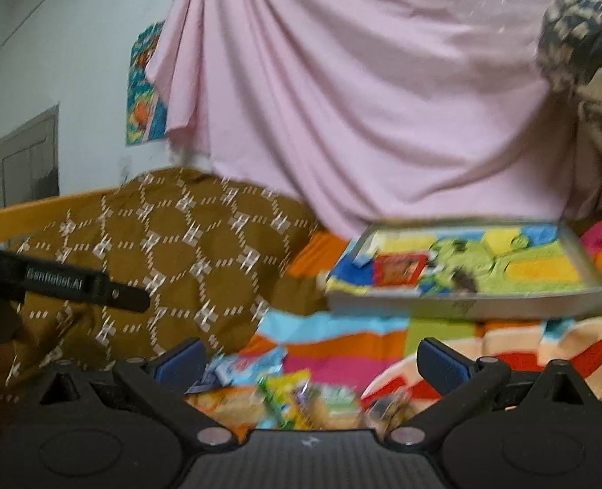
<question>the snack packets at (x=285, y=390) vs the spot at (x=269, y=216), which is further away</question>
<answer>The spot at (x=269, y=216).</answer>
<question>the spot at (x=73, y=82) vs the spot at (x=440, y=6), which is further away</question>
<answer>The spot at (x=73, y=82).</answer>
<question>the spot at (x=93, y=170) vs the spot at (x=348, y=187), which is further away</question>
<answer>The spot at (x=93, y=170).</answer>
